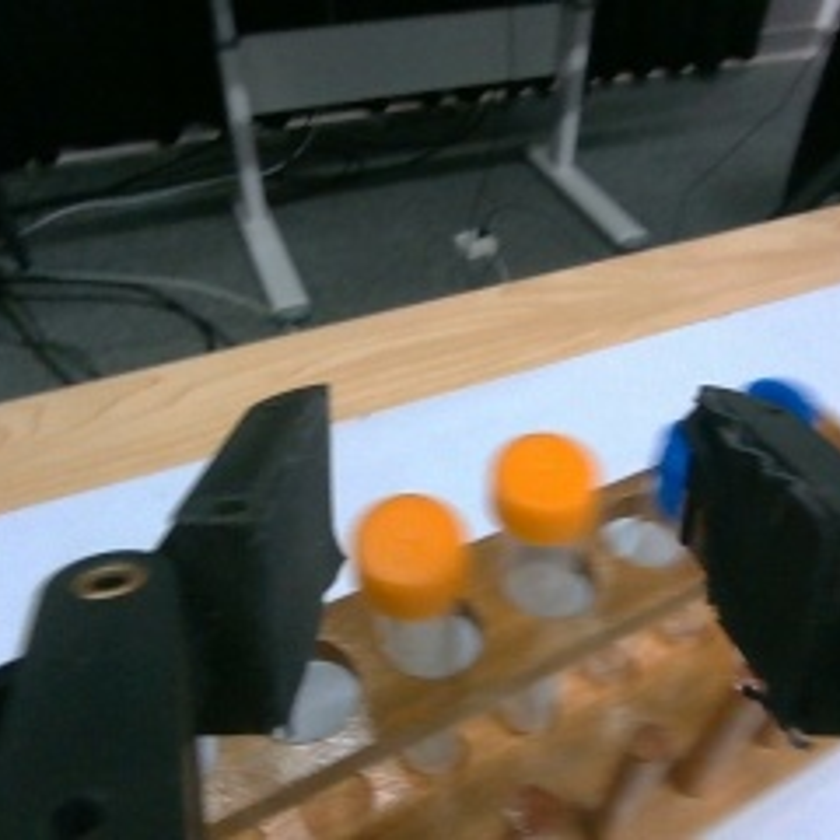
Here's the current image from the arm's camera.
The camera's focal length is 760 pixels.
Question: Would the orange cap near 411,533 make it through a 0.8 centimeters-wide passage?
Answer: no

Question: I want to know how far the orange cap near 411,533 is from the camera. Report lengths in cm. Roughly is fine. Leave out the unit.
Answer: 13

